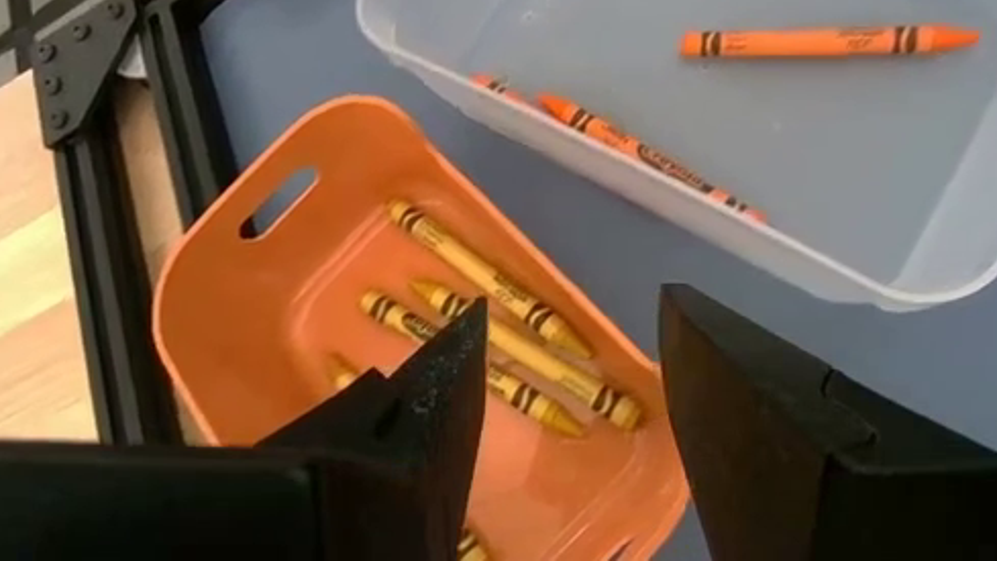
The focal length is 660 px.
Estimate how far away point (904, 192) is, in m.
0.21
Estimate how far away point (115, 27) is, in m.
0.31
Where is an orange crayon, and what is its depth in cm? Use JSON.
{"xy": [853, 39], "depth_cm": 21.9}
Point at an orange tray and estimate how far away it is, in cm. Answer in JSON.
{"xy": [578, 498], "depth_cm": 20.8}
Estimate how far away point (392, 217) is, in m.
0.25
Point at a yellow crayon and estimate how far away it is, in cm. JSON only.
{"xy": [541, 319], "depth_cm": 22.2}
